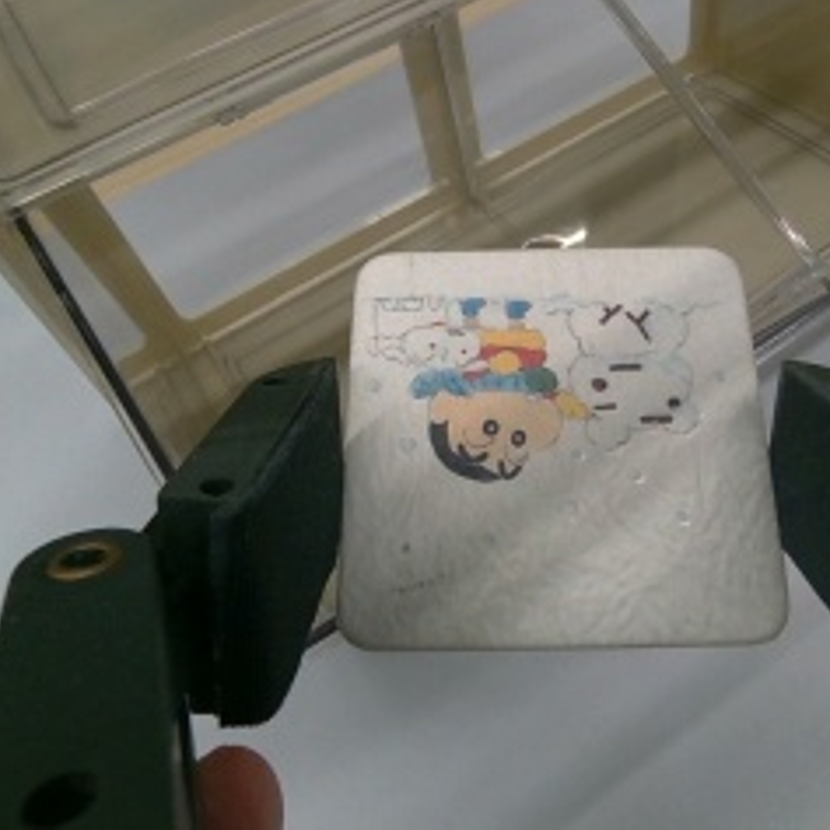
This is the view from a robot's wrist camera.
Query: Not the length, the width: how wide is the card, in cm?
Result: 5.1
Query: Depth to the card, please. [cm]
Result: 9.0
